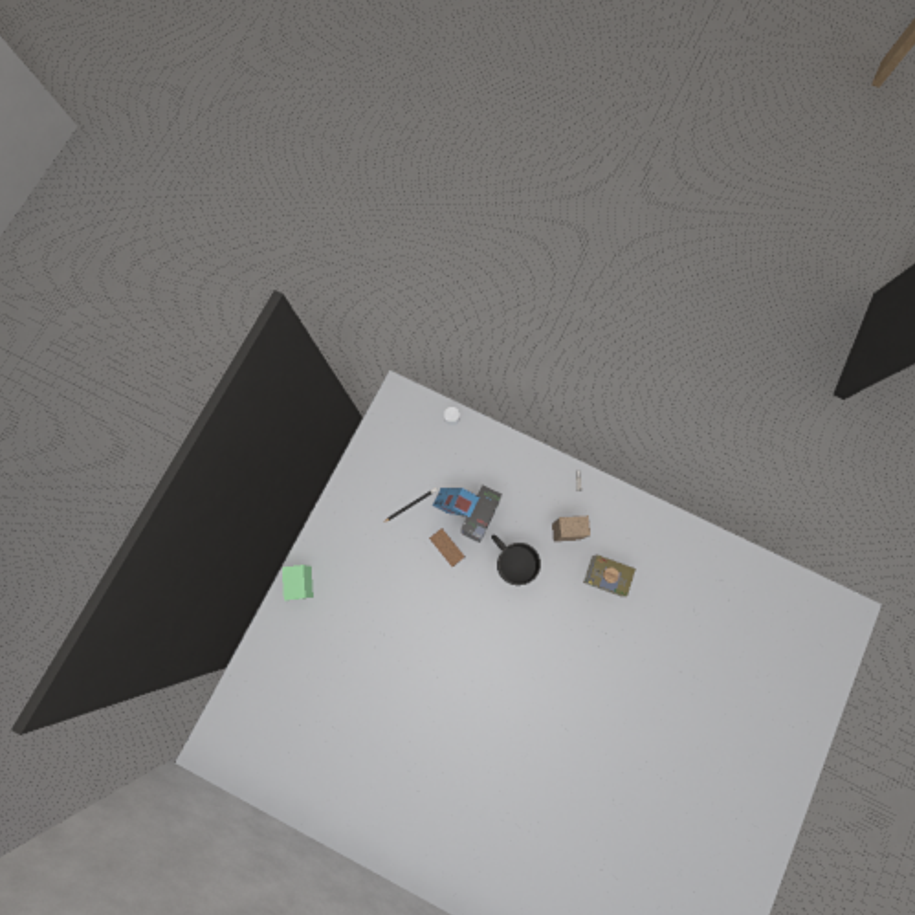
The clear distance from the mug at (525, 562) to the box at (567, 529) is 49 millimeters.
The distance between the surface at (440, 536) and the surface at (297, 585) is 297 millimeters.
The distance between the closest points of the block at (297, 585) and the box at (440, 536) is 251 millimeters.
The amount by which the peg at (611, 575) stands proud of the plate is 8 millimeters.
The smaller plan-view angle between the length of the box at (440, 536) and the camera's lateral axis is 51°.
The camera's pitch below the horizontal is 77°.
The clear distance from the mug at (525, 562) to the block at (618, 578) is 100 millimeters.
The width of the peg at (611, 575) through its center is 29 millimeters.
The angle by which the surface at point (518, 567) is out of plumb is 90°.
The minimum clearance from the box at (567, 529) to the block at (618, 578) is 40 millimeters.
